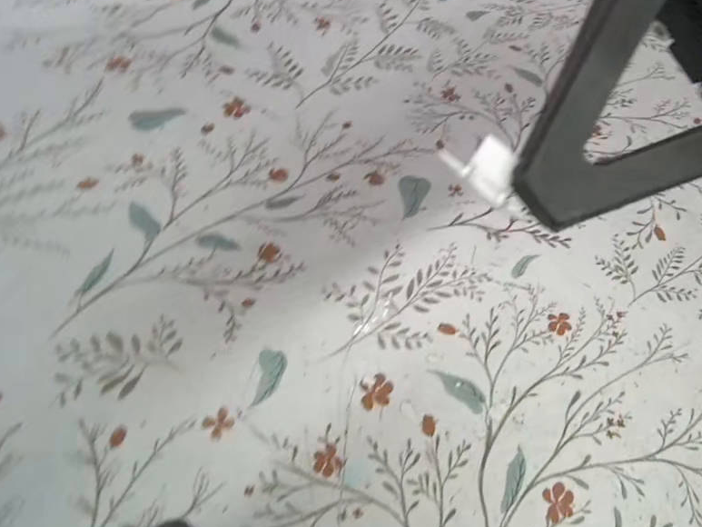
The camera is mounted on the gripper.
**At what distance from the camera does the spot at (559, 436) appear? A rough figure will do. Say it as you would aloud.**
twenty-nine centimetres

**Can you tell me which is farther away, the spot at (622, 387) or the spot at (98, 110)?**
the spot at (98, 110)

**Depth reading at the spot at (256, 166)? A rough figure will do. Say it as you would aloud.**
thirty-eight centimetres

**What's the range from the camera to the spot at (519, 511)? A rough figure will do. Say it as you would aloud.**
twenty-seven centimetres

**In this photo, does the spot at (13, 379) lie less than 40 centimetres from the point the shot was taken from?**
yes

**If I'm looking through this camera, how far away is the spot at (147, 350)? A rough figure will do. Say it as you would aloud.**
thirty-one centimetres

